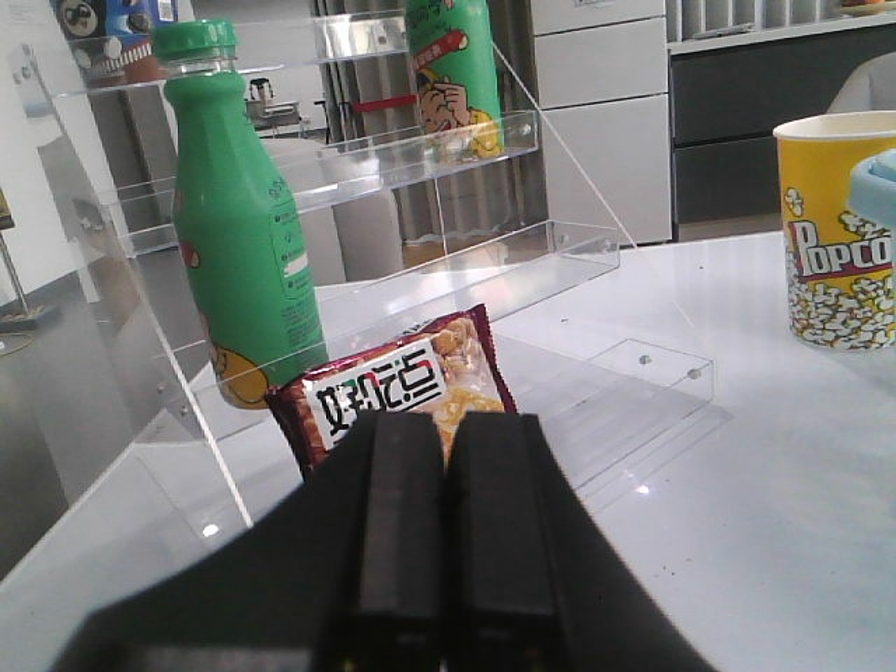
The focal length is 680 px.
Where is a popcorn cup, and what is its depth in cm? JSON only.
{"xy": [837, 251], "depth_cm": 53.6}
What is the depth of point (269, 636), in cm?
6.1
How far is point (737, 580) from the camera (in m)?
0.353
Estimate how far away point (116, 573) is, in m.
0.434
